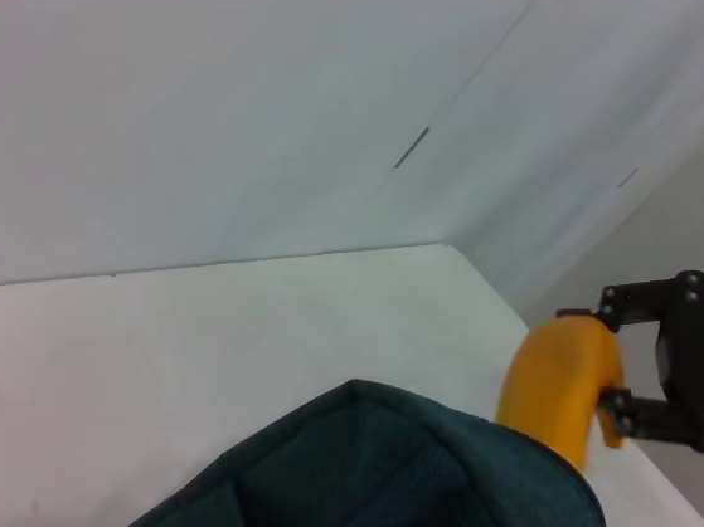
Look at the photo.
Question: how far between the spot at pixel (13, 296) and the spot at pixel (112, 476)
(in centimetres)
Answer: Around 11.8 cm.

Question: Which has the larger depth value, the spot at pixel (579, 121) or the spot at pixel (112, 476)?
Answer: The spot at pixel (579, 121).

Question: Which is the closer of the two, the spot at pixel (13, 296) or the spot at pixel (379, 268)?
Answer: I'd say the spot at pixel (13, 296).

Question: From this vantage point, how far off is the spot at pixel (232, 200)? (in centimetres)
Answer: 50.0 cm or so.

